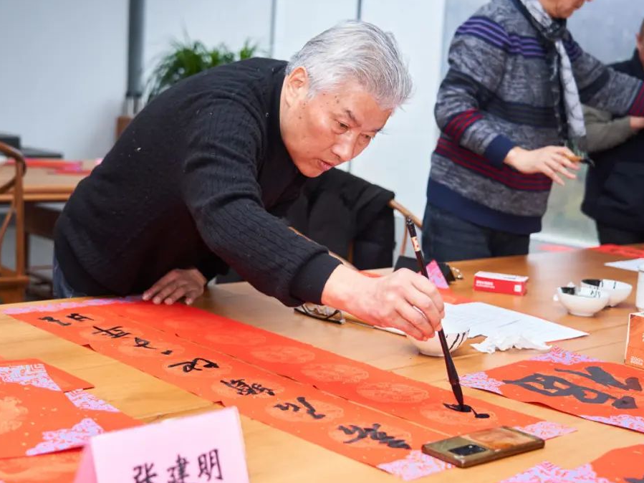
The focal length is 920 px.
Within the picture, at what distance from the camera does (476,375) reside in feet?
4.61

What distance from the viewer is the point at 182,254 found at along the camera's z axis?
174 centimetres

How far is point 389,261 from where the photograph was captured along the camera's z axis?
9.69ft

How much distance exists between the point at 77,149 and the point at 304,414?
5.93 meters

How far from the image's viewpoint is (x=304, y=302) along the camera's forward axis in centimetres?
130

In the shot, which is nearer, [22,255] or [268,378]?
[268,378]

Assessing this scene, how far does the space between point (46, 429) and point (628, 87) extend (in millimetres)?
2366

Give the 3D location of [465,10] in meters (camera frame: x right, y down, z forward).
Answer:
(0.91, -1.47, 5.84)

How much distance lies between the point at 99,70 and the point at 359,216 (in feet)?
14.4

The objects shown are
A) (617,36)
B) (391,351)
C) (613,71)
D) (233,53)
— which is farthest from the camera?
(233,53)

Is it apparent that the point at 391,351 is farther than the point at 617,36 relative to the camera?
No

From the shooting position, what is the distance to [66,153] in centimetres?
671

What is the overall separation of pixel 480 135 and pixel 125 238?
1094 mm

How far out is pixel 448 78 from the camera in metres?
2.49

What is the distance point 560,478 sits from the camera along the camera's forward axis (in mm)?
1017

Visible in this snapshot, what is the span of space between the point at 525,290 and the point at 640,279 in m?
0.25

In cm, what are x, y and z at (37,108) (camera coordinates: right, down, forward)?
(-203, -95, 650)

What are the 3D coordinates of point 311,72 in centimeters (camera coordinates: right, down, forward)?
(-2, -26, 140)

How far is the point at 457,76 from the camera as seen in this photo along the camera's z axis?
247 centimetres

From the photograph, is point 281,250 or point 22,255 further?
point 22,255

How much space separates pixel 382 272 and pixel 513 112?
678 mm

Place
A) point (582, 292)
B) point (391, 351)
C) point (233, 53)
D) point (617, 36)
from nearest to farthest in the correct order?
point (391, 351) → point (582, 292) → point (617, 36) → point (233, 53)

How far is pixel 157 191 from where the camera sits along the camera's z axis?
1550 millimetres
